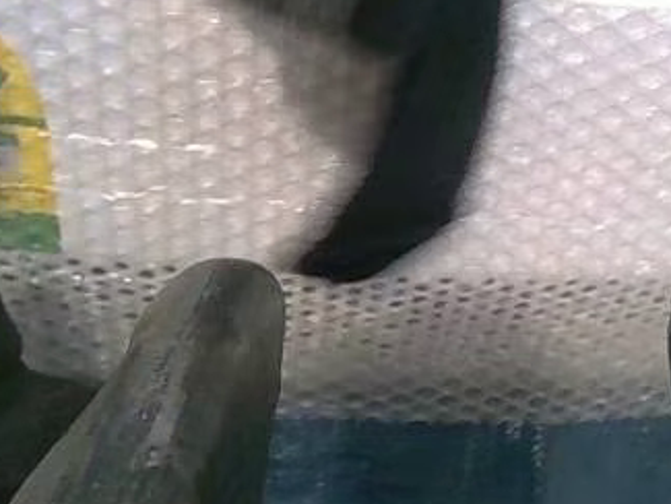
Could you estimate how far the point at (141, 5) is from the camera in cm? 21.7 cm.
Estimate how far from the lens the point at (40, 50) is. In cm, please. 22.2 cm.
How far does the camera sit from the point at (232, 184) in cm? 24.6 cm.
In terms of distance to the camera, which is greater: the point at (616, 155) or the point at (469, 502)? The point at (469, 502).
For this image, determine the depth of the point at (87, 135). In cm, please. 23.6 cm.
